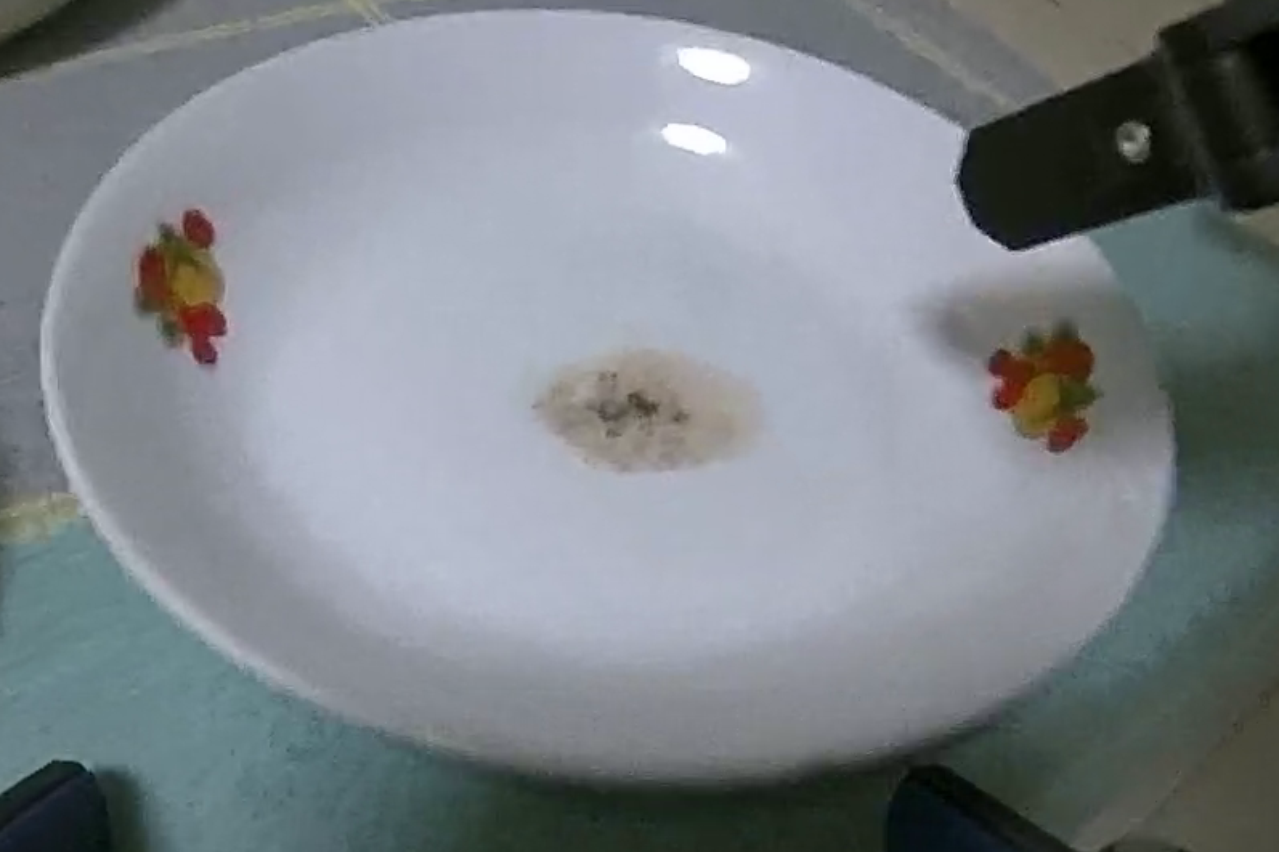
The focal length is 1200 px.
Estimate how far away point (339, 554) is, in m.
0.18
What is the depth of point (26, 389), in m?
0.21
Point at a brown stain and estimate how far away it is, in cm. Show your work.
Location: (610, 377)
Edge pixels: (535, 411), (759, 411)
Size in pixels = 759 - 535 = 224 px
Real size ~ 3.9 cm
Depth = focal length * real size / size in pixels = 1200 * 3.9 / 224 = 20.9 cm
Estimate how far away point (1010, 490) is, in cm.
18.1
